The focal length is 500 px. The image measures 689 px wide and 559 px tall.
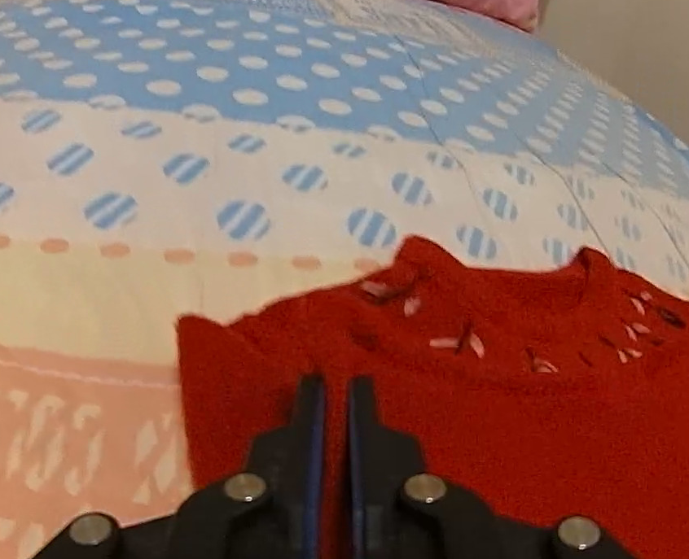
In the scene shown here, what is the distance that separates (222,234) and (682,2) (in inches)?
79.19

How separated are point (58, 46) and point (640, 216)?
1.976 feet

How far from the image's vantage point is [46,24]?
1.486 ft

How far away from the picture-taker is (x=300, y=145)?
34.2 cm

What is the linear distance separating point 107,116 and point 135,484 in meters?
0.264

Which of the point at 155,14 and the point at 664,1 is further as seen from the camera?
the point at 664,1

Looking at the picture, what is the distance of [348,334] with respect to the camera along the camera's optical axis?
0.694 ft

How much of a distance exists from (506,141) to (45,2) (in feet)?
2.073

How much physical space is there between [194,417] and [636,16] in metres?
2.214

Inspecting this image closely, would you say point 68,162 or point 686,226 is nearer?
point 68,162

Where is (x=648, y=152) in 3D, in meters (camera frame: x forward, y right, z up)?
(0.603, 0.438, 0.178)

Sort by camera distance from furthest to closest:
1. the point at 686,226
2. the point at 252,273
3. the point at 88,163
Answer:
the point at 686,226 > the point at 88,163 > the point at 252,273

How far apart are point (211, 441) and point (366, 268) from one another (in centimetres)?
14.1

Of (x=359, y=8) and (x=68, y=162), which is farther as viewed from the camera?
(x=359, y=8)

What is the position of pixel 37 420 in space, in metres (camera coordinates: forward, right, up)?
(0.156, -0.114, -0.054)

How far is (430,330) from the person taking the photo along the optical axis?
0.763ft

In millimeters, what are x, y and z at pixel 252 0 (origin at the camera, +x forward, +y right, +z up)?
(653, -136, 416)

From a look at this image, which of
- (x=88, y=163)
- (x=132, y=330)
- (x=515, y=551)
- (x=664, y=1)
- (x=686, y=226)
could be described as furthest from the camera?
(x=664, y=1)

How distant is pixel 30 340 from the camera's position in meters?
0.177

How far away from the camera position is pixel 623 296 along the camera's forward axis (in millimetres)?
298

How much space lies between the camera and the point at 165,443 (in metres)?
0.167

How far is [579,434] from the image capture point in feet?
0.620

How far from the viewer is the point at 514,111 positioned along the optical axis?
0.538 metres
